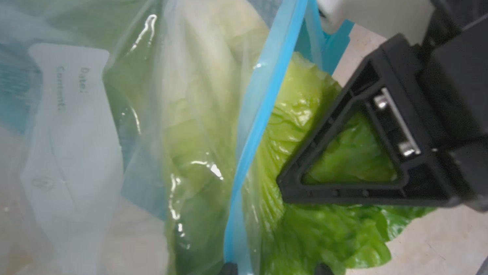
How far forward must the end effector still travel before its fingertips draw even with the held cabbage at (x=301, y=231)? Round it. About 2 cm.
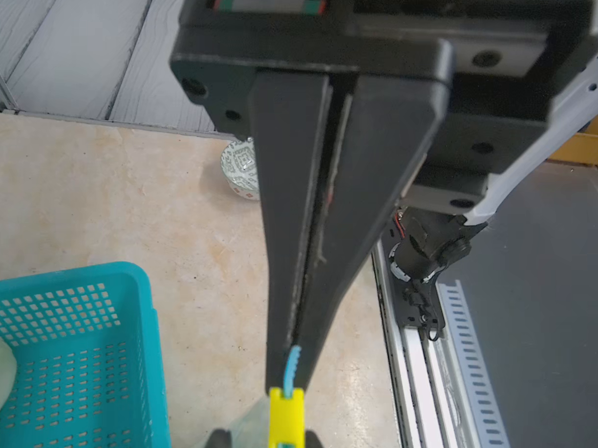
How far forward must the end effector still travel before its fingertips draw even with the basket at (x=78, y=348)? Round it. About 24 cm.
